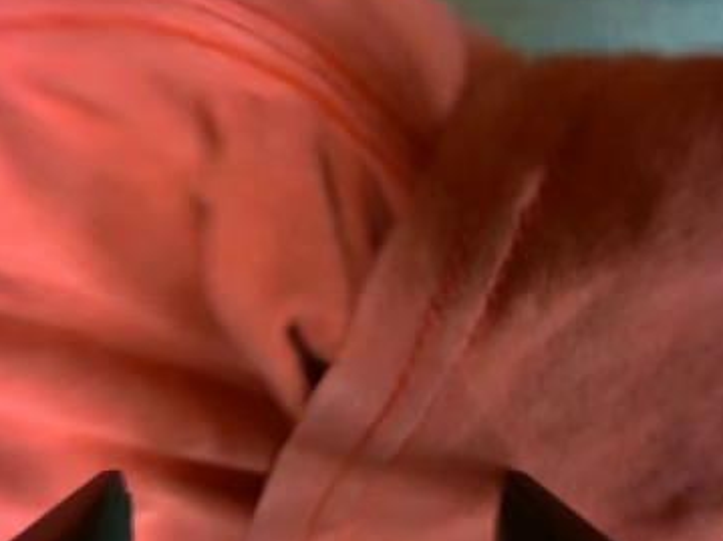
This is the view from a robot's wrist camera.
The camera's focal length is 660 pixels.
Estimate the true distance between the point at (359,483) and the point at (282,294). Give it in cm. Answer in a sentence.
The point at (359,483) and the point at (282,294) are 4.4 cm apart.

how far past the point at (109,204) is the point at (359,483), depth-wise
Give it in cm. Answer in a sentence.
Along the viewing axis, the point at (359,483) lies beyond the point at (109,204) by 2.6 cm.

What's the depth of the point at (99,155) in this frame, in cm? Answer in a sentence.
From the viewpoint of this photo, the point at (99,155) is 10.3 cm away.

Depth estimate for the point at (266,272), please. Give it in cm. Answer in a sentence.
From where the picture was taken, the point at (266,272) is about 11.5 cm away.

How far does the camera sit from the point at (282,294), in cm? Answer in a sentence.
The scene depth at the point at (282,294) is 11.7 cm.

